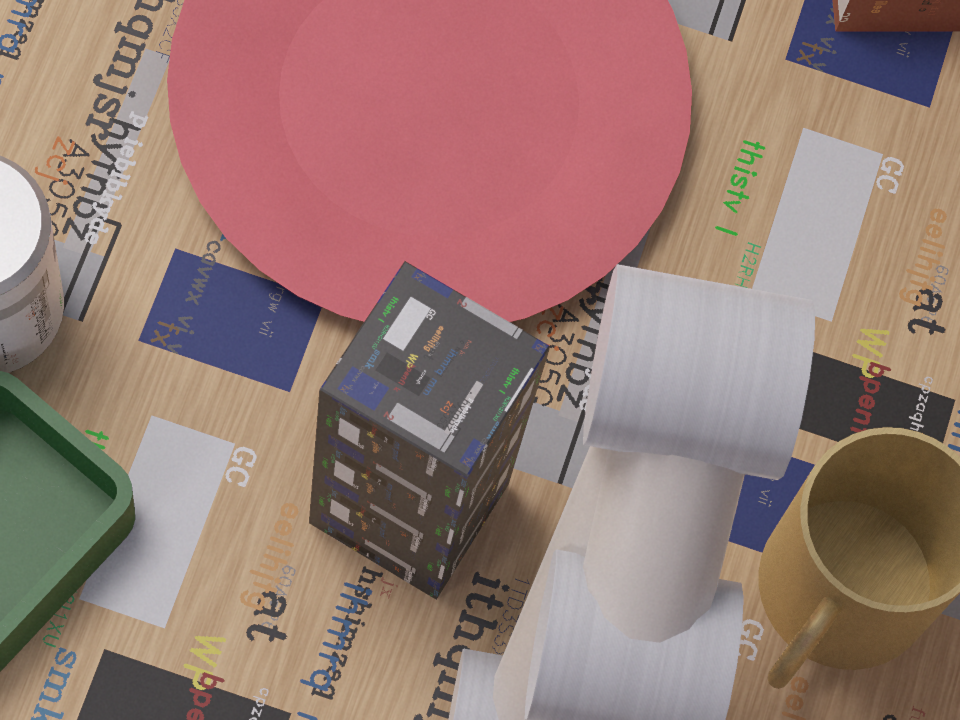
The vector from the box at column 421, row 428 to the mug at column 870, row 547 has a length of 0.3 meters.
In this image, the depth of the mug at column 870, row 547 is roughly 1.4 meters.
Of the spot at pixel column 519, row 31 and the box at column 421, row 428, the camera is closer to the box at column 421, row 428.
Ranking the spot at pixel column 554, row 688 and the spot at pixel column 495, row 168 by depth, the farther comes out as the spot at pixel column 495, row 168.
Seen from the camera, the spot at pixel column 839, row 476 lies at a depth of 1.3 meters.
The photo places the spot at pixel column 679, row 277 at a depth of 1.1 meters.
The distance from the camera to the spot at pixel column 641, row 386 is 1.1 meters.
The depth of the spot at pixel column 381, row 192 is 1.4 meters.
